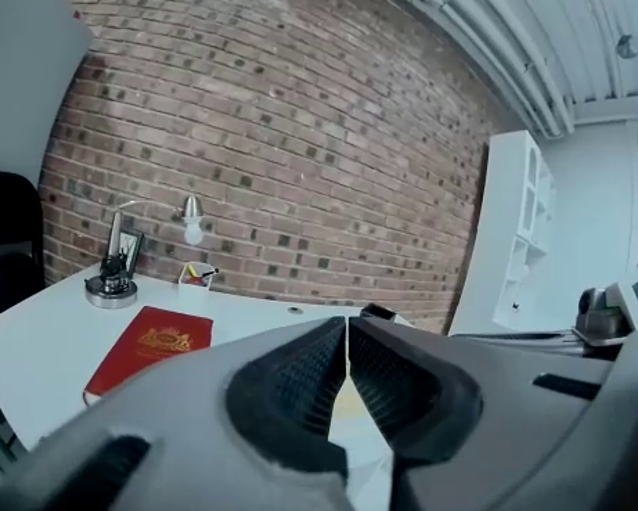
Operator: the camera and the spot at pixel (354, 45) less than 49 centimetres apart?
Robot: nope
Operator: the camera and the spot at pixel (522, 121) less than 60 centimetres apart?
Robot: nope
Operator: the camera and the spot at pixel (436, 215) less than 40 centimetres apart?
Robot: nope
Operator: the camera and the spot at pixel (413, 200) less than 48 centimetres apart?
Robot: nope
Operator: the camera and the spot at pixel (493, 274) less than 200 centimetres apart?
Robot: yep
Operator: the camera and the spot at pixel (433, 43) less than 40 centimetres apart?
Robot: nope
